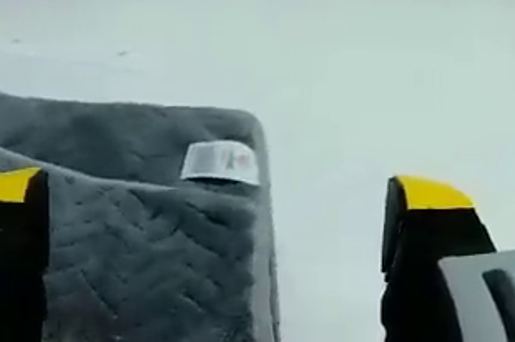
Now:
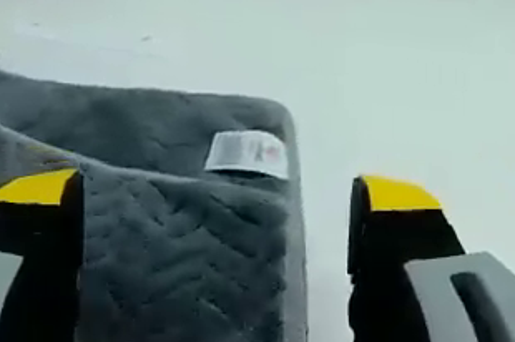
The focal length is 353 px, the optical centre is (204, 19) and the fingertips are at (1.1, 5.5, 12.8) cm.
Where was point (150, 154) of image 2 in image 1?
[130, 167]
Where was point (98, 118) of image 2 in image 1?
[80, 133]
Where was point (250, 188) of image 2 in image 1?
[222, 194]
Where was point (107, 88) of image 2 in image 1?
[86, 103]
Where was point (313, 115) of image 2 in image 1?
[285, 122]
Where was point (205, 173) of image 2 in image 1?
[181, 181]
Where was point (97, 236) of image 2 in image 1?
[81, 242]
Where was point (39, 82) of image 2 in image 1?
[22, 99]
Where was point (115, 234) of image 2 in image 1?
[100, 241]
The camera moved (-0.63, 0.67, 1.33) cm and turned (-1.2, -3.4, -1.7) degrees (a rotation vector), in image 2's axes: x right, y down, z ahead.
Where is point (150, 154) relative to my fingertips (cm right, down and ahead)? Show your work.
Match in image 1: (130, 167)
Lens distortion: too large to triangulate
Estimated depth: about 21.5 cm
Right of the camera: about -3.5 cm
Down from the camera: about 8.8 cm
Offset = (right, down, depth) - fingertips = (-3.5, 8.8, 21.5) - (1.1, 5.5, 12.8) = (-4.6, 3.3, 8.7) cm
Between the fingers? no
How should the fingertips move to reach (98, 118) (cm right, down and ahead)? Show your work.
Match in image 1: (80, 133)
Lens distortion: too large to triangulate
Estimated depth: about 25.3 cm
Right of the camera: about -8.0 cm
Down from the camera: about 7.6 cm
Offset = (right, down, depth) - fingertips = (-8.0, 7.6, 25.3) - (1.1, 5.5, 12.8) = (-9.1, 2.1, 12.5) cm
Between the fingers? no
